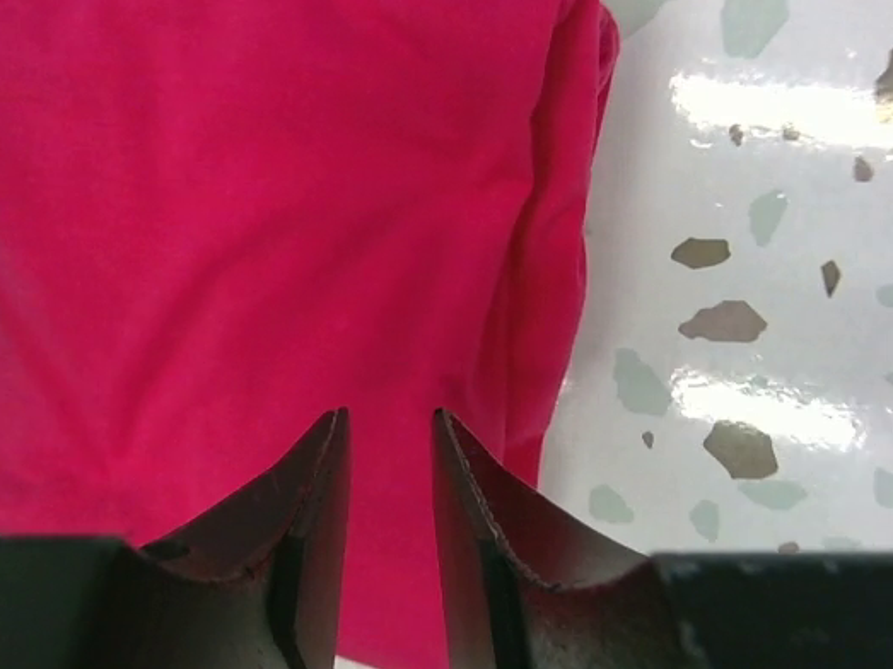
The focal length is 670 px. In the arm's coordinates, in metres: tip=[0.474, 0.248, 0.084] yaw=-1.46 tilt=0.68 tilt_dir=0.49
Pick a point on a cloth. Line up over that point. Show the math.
Cloth: at (227, 190)
Spot straight below the gripper: (423, 384)
Offset right in the image ≈ -0.049 m
Offset up in the image ≈ 0.051 m
Image right, in the arm's axes = (cos(yaw), sin(yaw)) = (cos(-1.46), sin(-1.46)) = (0.111, -0.994)
Image up, in the arm's axes = (-sin(yaw), cos(yaw)) = (0.994, 0.111)
Move = offset right × image right + offset up × image up = -0.049 × (0.111, -0.994) + 0.051 × (0.994, 0.111) = (0.045, 0.054) m
Target = tip + move = (0.474, 0.248) + (0.045, 0.054) = (0.519, 0.302) m
Distance to move = √(0.045² + 0.054²) = 0.070 m
Lined up to begin with (within 0.02 m)? 0.070 ≥ 0.02, so no
